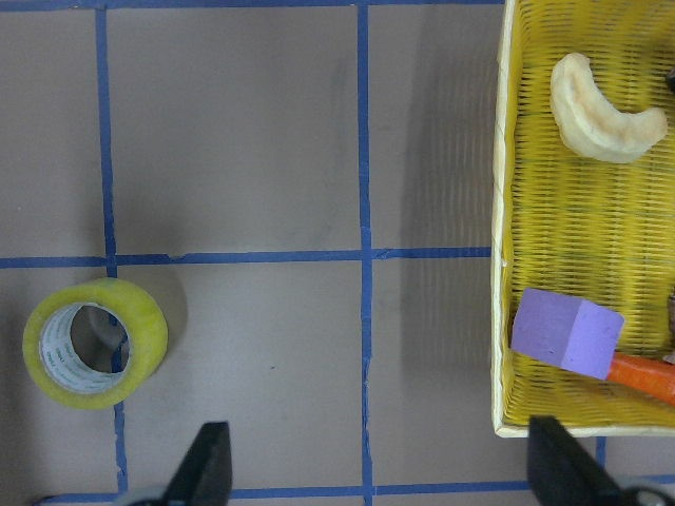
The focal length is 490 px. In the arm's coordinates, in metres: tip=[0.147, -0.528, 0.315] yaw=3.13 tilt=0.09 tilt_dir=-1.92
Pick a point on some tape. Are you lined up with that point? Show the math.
Tape: at (57, 369)
Where the gripper would land: (345, 308)
Error right in the image ≈ -0.263 m
Error up in the image ≈ -0.044 m
Image right, in the arm's axes = (cos(yaw), sin(yaw)) = (cos(3.13), sin(3.13)) = (-1.000, 0.012)
Image up, in the arm's axes = (-sin(yaw), cos(yaw)) = (-0.012, -1.000)
Move = error right · image right + error up · image up = -0.263 · (-1.000, 0.012) + (-0.044) · (-0.012, -1.000) = (0.264, 0.041) m
Target = tip + move = (0.147, -0.528) + (0.264, 0.041) = (0.411, -0.487) m
Distance to move = √(0.264² + 0.041²) = 0.267 m
Lined up (within 0.02 m)? 0.267 ≥ 0.02, so no
